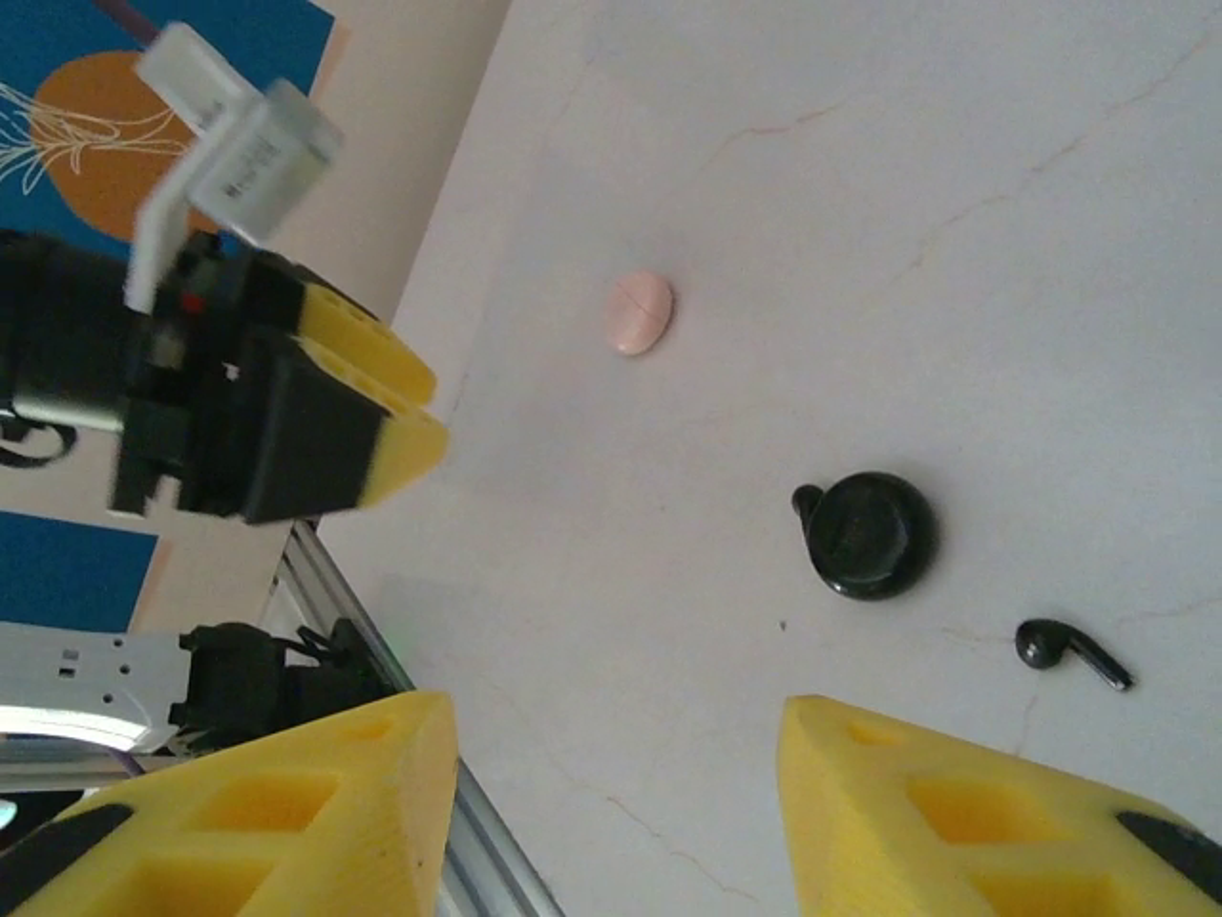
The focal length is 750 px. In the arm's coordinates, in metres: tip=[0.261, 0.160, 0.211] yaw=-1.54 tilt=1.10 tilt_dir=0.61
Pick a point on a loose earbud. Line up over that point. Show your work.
Loose earbud: at (1043, 644)
Spot straight below the gripper: (1115, 744)
Error right in the picture ≈ -0.011 m
Error up in the picture ≈ 0.029 m
Picture right, in the arm's axes = (cos(yaw), sin(yaw)) = (cos(-1.54), sin(-1.54)) = (0.031, -1.000)
Picture up, in the arm's axes = (-sin(yaw), cos(yaw)) = (1.000, 0.031)
Move = error right · picture right + error up · picture up = -0.011 · (0.031, -1.000) + 0.029 · (1.000, 0.031) = (0.029, 0.012) m
Goal = tip + move = (0.261, 0.160) + (0.029, 0.012) = (0.290, 0.172) m
Length of the move = √(0.029² + 0.012²) = 0.031 m
Lined up already (within 0.02 m)? 0.031 ≥ 0.02, so no
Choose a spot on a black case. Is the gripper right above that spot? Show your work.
Black case: at (869, 533)
Spot straight below the gripper: (1115, 744)
Error right in the picture ≈ -0.060 m
Error up in the picture ≈ 0.073 m
Picture right, in the arm's axes = (cos(yaw), sin(yaw)) = (cos(-1.54), sin(-1.54)) = (0.031, -1.000)
Picture up, in the arm's axes = (-sin(yaw), cos(yaw)) = (1.000, 0.031)
Move = error right · picture right + error up · picture up = -0.060 · (0.031, -1.000) + 0.073 · (1.000, 0.031) = (0.071, 0.062) m
Goal = tip + move = (0.261, 0.160) + (0.071, 0.062) = (0.332, 0.222) m
Length of the move = √(0.071² + 0.062²) = 0.094 m
Lined up (within 0.02 m)? 0.094 ≥ 0.02, so no
